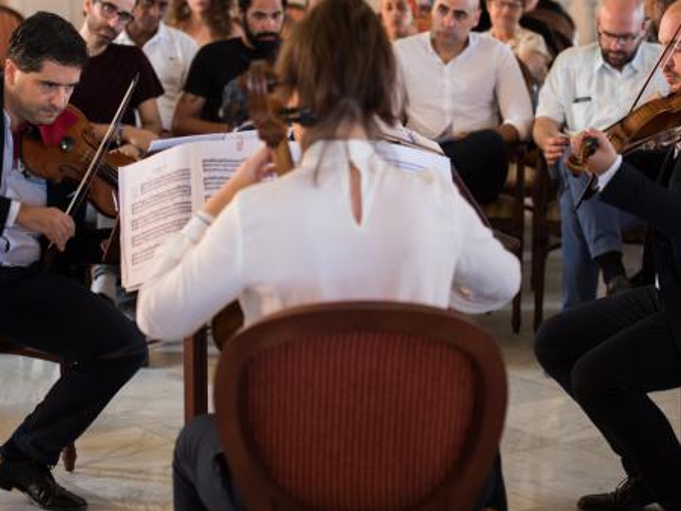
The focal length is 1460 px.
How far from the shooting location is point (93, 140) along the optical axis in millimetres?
3231

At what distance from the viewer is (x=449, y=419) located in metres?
1.87

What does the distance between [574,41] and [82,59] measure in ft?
13.7

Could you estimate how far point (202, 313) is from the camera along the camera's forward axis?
78.1 inches

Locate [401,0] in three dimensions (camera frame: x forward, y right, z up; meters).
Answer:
(6.09, 0.25, 1.07)

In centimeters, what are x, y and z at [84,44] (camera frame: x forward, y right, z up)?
(314, -55, 45)

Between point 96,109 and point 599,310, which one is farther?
point 96,109

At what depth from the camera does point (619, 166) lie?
2770 mm

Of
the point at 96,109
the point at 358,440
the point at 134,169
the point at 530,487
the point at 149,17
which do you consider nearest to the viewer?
the point at 358,440

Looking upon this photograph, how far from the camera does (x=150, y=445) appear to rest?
3.72m

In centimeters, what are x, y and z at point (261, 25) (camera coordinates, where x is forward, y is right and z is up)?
(491, -27, 78)

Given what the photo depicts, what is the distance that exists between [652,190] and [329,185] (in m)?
1.00

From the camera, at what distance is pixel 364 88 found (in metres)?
1.99

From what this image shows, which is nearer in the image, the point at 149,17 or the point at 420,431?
the point at 420,431

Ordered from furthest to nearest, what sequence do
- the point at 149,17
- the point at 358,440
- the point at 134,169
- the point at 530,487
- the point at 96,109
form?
the point at 149,17 > the point at 96,109 > the point at 530,487 > the point at 134,169 > the point at 358,440

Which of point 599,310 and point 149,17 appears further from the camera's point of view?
point 149,17

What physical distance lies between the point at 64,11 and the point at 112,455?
9032mm

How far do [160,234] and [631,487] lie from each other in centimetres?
125

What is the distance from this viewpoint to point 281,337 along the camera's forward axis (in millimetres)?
1776

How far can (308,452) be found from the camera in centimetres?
187

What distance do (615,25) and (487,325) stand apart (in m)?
1.10

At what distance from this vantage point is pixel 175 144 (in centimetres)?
281

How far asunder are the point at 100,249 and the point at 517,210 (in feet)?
6.23
